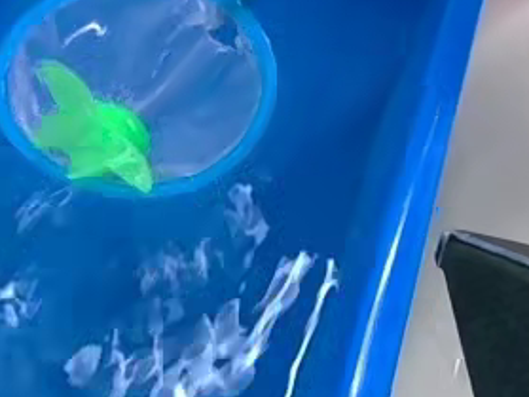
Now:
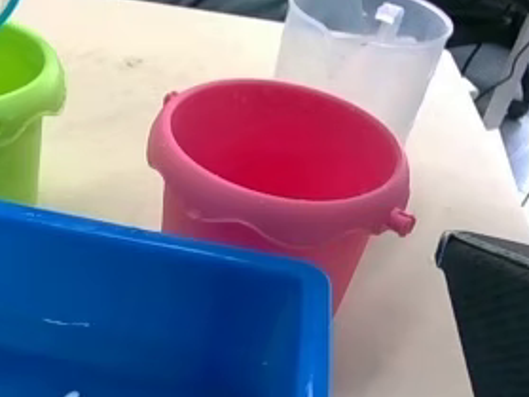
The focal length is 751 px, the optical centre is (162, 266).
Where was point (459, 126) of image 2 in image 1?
out of view
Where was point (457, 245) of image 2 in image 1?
on the gripper
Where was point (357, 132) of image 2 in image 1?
out of view
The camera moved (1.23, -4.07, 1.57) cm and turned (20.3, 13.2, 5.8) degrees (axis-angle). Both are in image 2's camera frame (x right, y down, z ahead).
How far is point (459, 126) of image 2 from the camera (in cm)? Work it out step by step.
Match in image 1: out of view, so can't triangulate
Estimated depth: about 59.1 cm
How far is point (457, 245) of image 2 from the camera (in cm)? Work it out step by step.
Match in image 1: it moves with the camera, so can't triangulate
Estimated depth: about 9.6 cm
